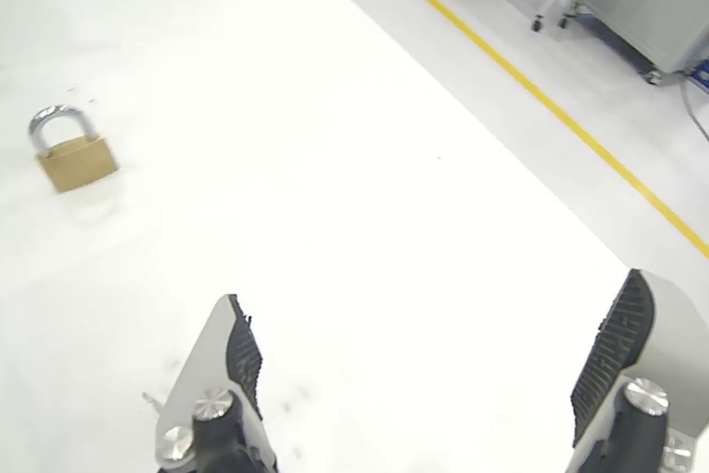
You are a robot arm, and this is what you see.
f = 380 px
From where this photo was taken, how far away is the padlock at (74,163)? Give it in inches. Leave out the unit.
10.0
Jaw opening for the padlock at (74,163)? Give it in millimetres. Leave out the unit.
45
